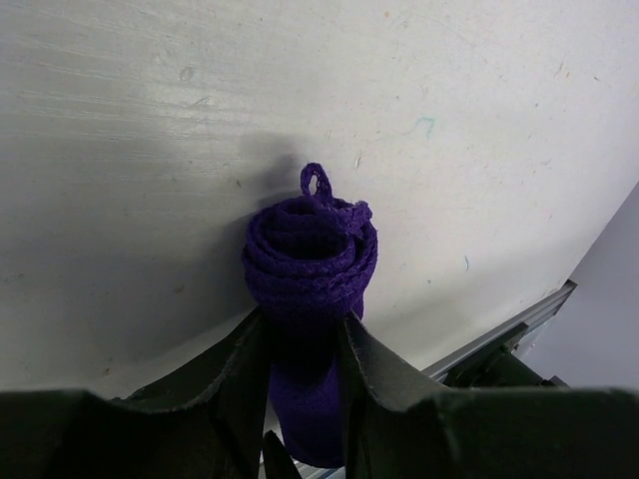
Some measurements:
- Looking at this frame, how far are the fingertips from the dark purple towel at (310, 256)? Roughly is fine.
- I'd put it at 0.03 m.
